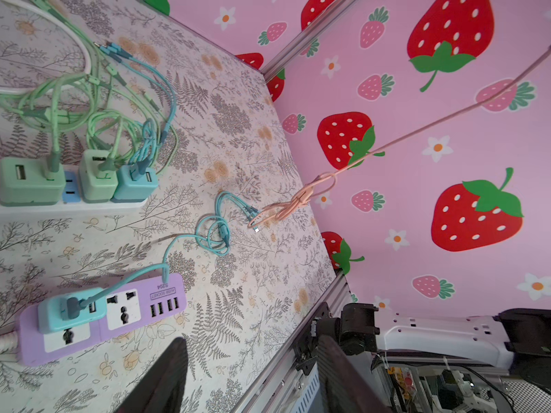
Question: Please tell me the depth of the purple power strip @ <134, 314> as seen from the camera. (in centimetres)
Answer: 23.8 centimetres, roughly.

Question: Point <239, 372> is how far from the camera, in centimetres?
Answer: Looks like 35.6 centimetres.

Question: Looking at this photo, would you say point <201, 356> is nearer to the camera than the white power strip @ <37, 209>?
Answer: yes

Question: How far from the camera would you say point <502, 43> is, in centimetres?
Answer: Maybe 57.6 centimetres.

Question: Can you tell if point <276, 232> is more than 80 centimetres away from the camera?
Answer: no

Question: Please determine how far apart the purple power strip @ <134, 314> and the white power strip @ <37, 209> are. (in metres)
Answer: The distance is about 0.136 metres.

